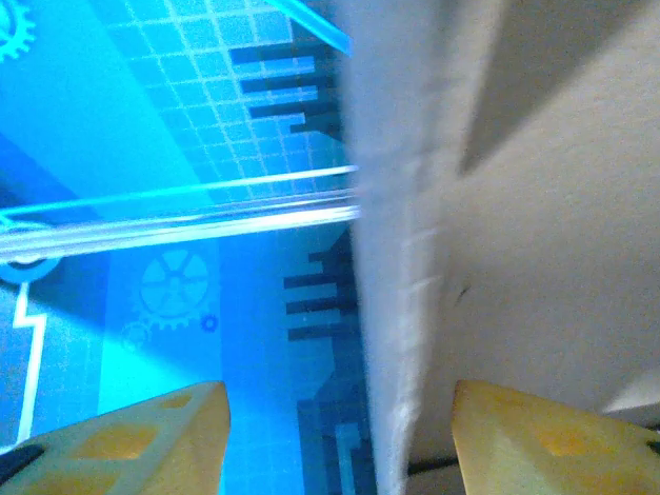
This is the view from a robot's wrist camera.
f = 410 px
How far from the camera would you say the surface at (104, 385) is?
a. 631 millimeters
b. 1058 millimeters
a
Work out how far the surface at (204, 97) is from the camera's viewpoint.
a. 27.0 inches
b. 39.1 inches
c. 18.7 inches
c
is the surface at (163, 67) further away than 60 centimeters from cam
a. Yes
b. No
b
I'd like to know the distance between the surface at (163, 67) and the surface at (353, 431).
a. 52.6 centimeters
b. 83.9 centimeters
a
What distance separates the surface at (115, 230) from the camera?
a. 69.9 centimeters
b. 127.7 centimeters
a
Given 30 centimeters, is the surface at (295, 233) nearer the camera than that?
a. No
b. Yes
a
